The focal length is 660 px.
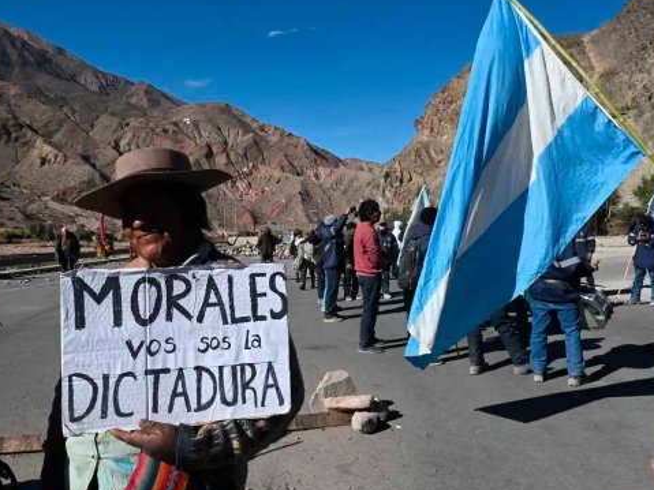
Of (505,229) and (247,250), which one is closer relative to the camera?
(505,229)

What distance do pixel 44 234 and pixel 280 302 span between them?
6998cm

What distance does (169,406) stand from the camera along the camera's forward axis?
6.91 feet

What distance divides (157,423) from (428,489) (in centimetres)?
296

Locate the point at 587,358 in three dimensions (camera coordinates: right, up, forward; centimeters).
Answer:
(325, -141, 834)

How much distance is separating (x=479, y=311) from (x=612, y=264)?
18834mm

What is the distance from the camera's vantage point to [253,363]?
7.15 feet

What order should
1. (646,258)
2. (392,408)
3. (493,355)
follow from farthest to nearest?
(646,258), (493,355), (392,408)

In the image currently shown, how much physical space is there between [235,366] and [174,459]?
0.34 metres

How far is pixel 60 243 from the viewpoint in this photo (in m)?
24.3

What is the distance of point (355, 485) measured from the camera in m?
4.60

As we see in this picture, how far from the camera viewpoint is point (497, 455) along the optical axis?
510 cm

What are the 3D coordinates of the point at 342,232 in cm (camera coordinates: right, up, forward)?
(28, 23, 1224)

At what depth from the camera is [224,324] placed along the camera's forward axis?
7.17ft

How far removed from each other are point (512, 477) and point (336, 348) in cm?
499

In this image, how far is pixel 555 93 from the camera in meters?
5.17

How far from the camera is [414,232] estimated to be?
8.95 meters

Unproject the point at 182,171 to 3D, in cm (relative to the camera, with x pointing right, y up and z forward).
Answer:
(-49, 25, 221)

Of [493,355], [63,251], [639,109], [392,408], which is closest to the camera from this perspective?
[392,408]

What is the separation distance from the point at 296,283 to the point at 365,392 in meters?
13.5

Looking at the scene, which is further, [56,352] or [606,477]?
[56,352]

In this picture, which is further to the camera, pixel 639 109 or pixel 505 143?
pixel 639 109

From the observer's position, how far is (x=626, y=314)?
11786 millimetres
